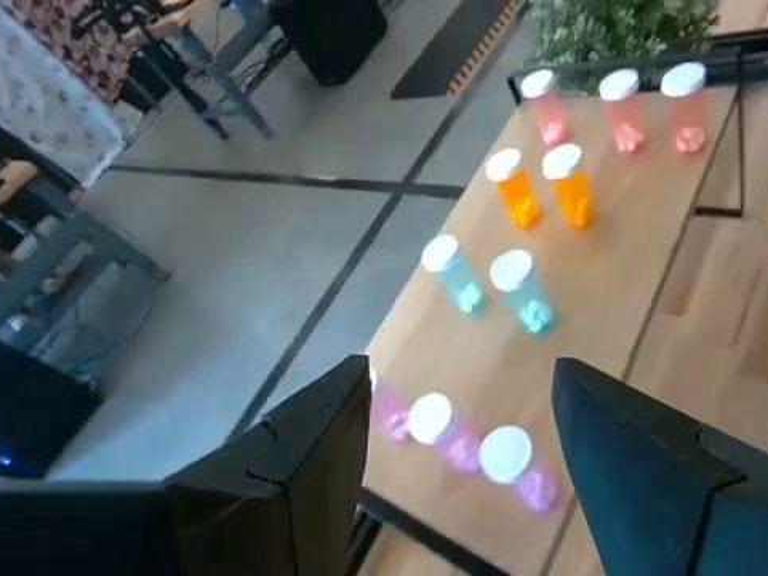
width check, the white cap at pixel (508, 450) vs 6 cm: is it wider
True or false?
False.

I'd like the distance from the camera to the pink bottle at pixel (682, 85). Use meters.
0.352 m.

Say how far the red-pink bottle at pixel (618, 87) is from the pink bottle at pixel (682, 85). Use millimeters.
44 mm.

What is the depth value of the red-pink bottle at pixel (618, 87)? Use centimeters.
37.9 cm.

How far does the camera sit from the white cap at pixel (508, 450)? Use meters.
0.251 m.

